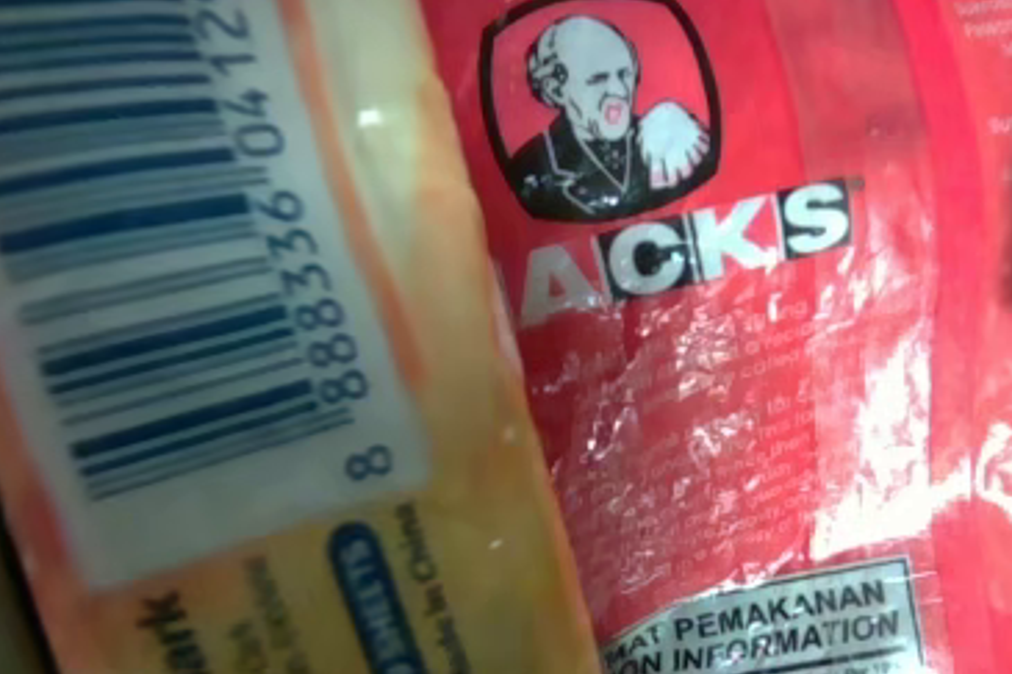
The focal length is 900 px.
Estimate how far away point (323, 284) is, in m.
0.044
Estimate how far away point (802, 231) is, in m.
0.093
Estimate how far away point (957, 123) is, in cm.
9.8
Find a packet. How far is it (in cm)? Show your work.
Location: (142, 134)
Endpoints: (4, 502), (497, 302)
Span in pixels = sqrt((497 - 4)^2 + (502 - 302)^2) = 532 px
Actual span ≈ 2.5 cm
Distance from the camera = focal length * actual span / span in pixels = 900 * 2.5 / 532 = 4.2 cm
